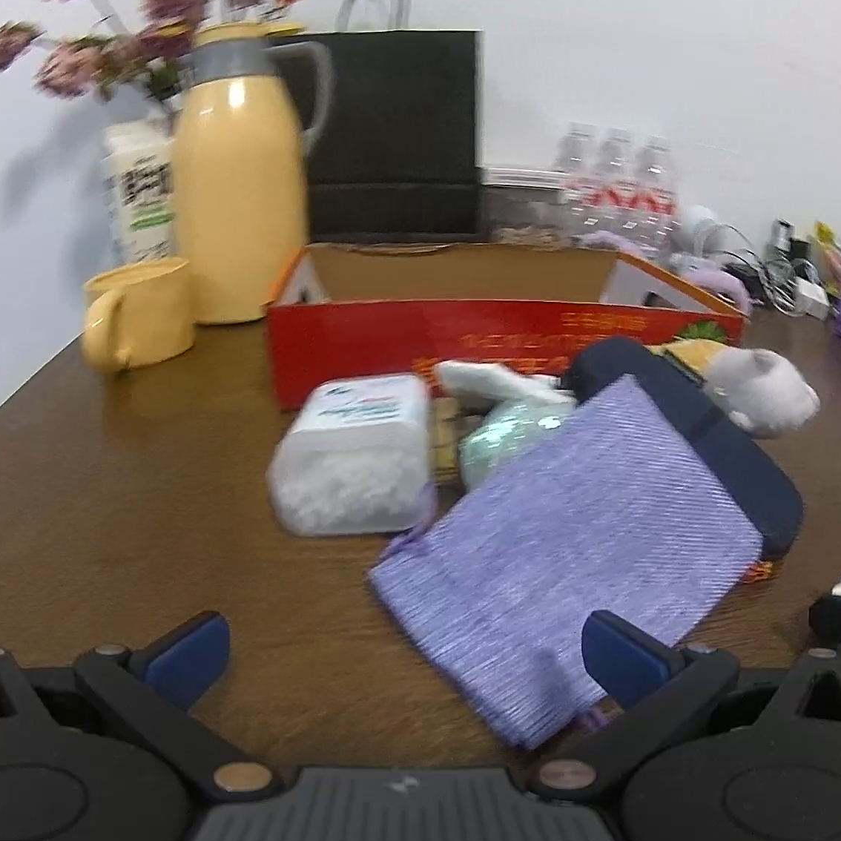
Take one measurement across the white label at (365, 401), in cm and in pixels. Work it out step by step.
Actual size ≈ 5.7 cm
Opposite edges: (303, 407), (425, 397)
Size in the image = √((425 - 303)² + (407 - 397)²) = 122 px
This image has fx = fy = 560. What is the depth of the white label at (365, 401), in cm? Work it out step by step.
Depth = focal length × actual size / size in the image = 560 × 5.7 / 122 = 26.2 cm
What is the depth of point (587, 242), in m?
0.568
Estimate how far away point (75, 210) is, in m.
0.640
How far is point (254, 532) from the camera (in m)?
0.245
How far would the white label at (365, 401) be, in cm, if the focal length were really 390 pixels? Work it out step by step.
Depth = focal length × actual size / size in the image = 390 × 5.7 / 122 = 18.2 cm
